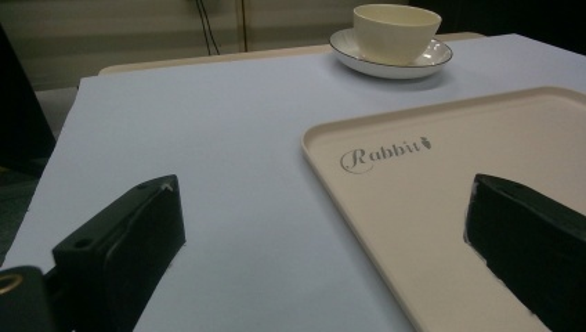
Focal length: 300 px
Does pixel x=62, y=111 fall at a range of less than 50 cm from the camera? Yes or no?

no

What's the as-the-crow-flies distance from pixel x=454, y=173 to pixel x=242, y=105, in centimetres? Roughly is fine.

roughly 24 cm

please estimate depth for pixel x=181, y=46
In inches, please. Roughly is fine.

roughly 56 in

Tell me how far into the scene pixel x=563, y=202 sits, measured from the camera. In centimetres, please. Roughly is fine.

roughly 24 cm

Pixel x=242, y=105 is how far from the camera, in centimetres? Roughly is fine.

roughly 36 cm

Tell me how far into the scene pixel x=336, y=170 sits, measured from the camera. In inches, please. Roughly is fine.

roughly 10 in

